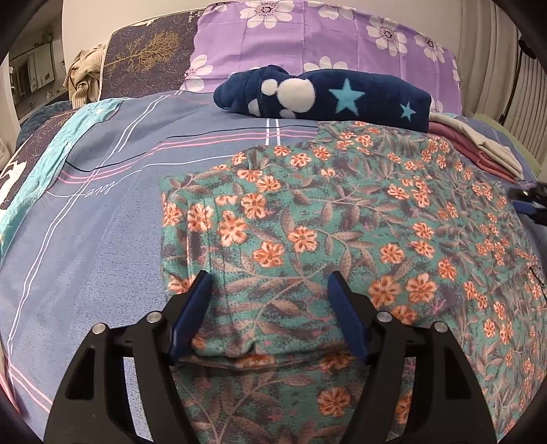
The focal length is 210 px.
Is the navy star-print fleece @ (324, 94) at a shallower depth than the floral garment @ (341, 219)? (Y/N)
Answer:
N
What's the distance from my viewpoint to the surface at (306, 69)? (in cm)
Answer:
Around 69.1 centimetres.
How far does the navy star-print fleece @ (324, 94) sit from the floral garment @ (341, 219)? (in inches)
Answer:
Looks like 9.0 inches.
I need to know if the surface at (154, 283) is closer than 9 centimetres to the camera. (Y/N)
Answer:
N
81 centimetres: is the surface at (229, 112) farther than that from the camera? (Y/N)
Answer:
N
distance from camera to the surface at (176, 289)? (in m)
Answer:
Depth: 0.102 metres.
